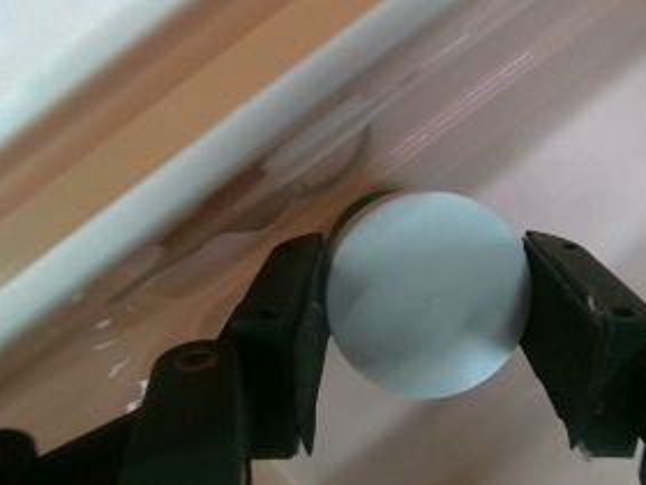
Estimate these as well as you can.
Input: Tell me the depth offset from the surface at x=388, y=266 to the surface at x=132, y=396.
(A) 13.5 cm (B) 24.4 cm (C) 7.5 cm (D) 44.1 cm
Output: (C) 7.5 cm
Input: In this picture, how far from the camera is the surface at x=77, y=382?
(A) 10.0 cm (B) 3.7 cm (C) 16.6 cm (D) 6.1 cm
Output: (C) 16.6 cm
Input: Tell me the distance from the viewpoint to the surface at x=499, y=47.
(A) 14.8 cm (B) 9.6 cm
Output: (A) 14.8 cm
Input: Who is nearer to the camera, the surface at x=529, y=181 or the surface at x=457, y=299?
(A) the surface at x=529, y=181 (B) the surface at x=457, y=299
Output: (B) the surface at x=457, y=299
